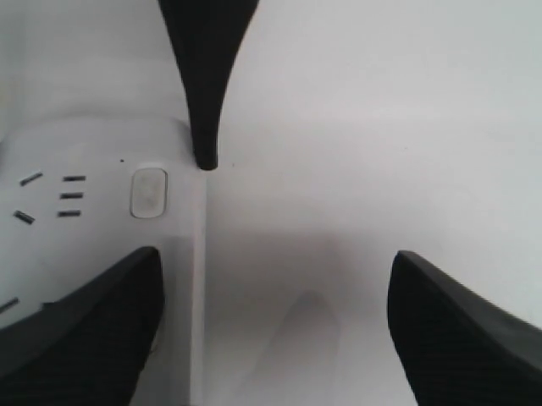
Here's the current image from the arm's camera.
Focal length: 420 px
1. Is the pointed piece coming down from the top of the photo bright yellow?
No, the pointed piece coming down from the top is black.
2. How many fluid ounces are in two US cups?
Two US cups hold 16 US fluid ounces.
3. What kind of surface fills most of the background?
A smooth, pale grey-white surface
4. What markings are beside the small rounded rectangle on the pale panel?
Short dark dashes or slots
5. From the camera's point of view, which is nearer: the point seen at x=148, y=193 or point x=344, y=17?
The point seen at x=148, y=193
